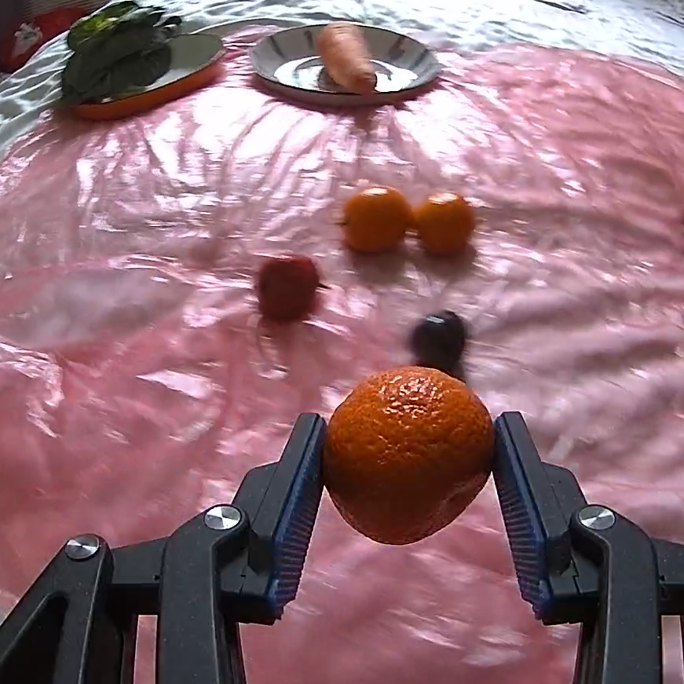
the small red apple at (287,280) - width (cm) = 3
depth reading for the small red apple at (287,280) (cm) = 24
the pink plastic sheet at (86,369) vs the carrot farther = carrot
